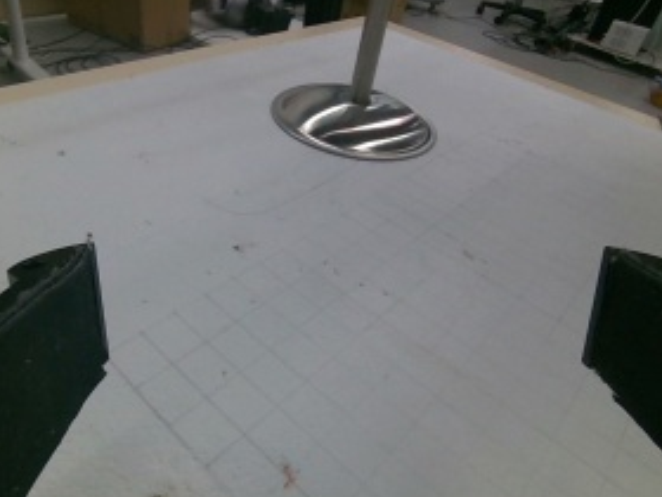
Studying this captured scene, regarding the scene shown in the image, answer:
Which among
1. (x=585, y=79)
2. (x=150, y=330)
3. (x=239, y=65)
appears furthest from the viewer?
(x=585, y=79)

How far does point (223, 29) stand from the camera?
244.8cm

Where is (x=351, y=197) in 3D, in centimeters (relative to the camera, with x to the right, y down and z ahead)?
(1.3, -3.6, 36.6)

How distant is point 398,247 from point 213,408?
0.532 ft

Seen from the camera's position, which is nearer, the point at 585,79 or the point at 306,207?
the point at 306,207

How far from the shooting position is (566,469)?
229 mm

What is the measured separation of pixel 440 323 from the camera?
0.936ft

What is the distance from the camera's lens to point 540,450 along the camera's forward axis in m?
0.234

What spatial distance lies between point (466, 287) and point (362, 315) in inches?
2.87

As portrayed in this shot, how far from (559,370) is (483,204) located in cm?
15.1

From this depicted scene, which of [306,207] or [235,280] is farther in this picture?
[306,207]

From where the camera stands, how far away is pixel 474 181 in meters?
0.419

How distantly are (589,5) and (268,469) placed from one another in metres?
3.990

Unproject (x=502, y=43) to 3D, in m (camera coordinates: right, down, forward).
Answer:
(1.024, -1.233, 3.136)

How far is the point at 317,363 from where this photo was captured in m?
0.247

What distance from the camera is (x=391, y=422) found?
0.755 ft

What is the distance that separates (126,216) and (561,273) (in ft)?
0.912

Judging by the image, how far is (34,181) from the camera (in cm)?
31.8

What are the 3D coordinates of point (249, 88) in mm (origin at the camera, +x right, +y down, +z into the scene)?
(-79, -154, 487)

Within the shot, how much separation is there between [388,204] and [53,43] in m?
2.270

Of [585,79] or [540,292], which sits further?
[585,79]

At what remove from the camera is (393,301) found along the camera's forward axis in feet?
0.957

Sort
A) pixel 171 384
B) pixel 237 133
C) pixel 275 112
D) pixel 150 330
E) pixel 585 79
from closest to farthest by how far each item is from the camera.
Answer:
pixel 171 384 < pixel 150 330 < pixel 237 133 < pixel 275 112 < pixel 585 79
